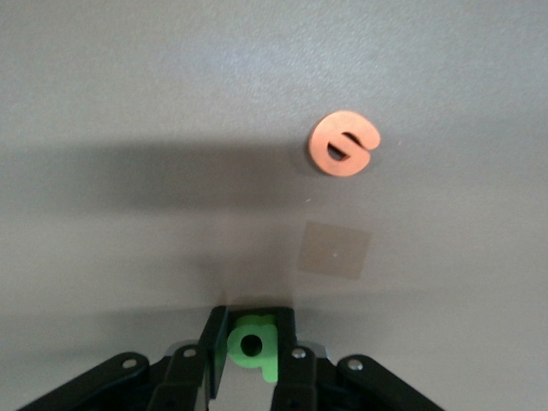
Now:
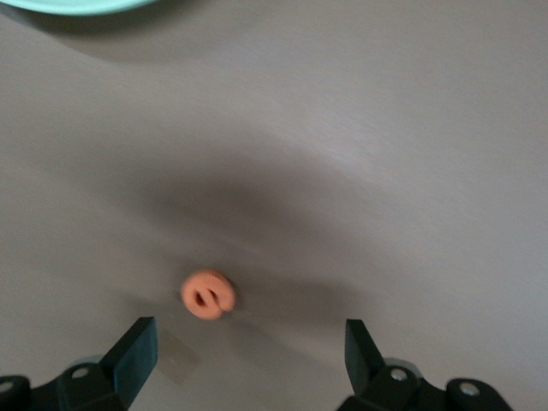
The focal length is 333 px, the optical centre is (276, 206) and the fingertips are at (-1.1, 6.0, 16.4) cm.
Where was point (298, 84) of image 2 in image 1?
out of view
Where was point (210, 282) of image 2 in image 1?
[341, 121]
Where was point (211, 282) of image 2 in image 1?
[342, 120]
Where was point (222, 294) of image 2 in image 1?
[360, 129]
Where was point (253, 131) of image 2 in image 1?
out of view
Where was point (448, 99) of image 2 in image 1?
out of view
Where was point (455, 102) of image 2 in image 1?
out of view
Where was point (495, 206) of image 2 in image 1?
out of view
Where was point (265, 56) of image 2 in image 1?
out of view
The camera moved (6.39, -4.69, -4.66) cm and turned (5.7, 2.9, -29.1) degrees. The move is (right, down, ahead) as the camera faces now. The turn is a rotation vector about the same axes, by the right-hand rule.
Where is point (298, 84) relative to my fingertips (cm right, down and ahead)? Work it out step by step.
In image 1: out of view, so can't triangulate
Estimated depth: about 17.2 cm
Right of the camera = (x - centre x) * depth / focal length = (298 - 276) * 17.2 / 333 = 1.1 cm
Down from the camera = (y - centre y) * depth / focal length = (84 - 206) * 17.2 / 333 = -6.3 cm
Offset = (right, down, depth) - fingertips = (1.1, -6.3, 17.2) - (-1.1, 6.0, 16.4) = (2.2, -12.3, 0.8) cm
Between the fingers? no
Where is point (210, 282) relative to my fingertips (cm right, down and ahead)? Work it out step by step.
In image 1: (341, 121)
Lens distortion: small
Corrected for the turn = (341, 121) rotated by (-5.7, -2.9, 29.1) degrees = (348, 192)
Shift in x = 348 - 210 = 138 px
Pixels from centre = 348 - 276 = 72 px
Depth = (focal length * move right - pixels from centre * move ahead) / shift = (333 * 6.39 - 72 * (-4.66)) / 138 = (2127.87 - (-335.52)) / 138 = 2463.39 / 138 = 17.9 cm
Right of the camera = (x - centre x) * depth / focal length = (210 - 276) * 17.9 / 333 = -3.5 cm
Down from the camera = (y - centre y) * depth / focal length = (282 - 206) * 17.9 / 333 = 4.1 cm
Offset = (right, down, depth) - fingertips = (-3.5, 4.1, 17.9) - (-1.1, 6.0, 16.4) = (-2.4, -1.9, 1.5) cm
Between the fingers? no
